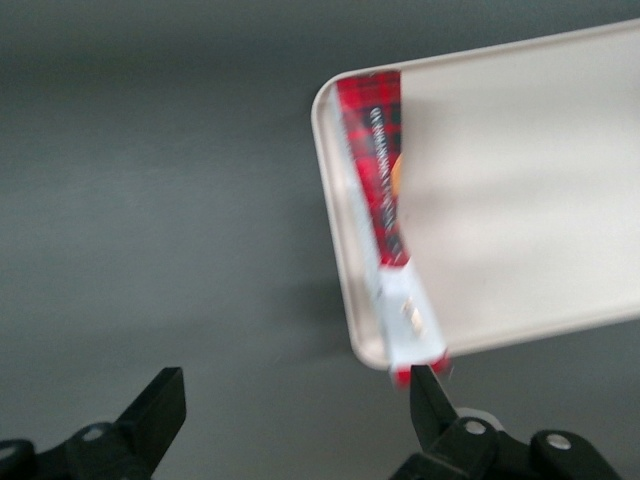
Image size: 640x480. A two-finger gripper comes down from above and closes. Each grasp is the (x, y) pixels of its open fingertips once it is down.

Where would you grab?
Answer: [[348, 229], [407, 218]]

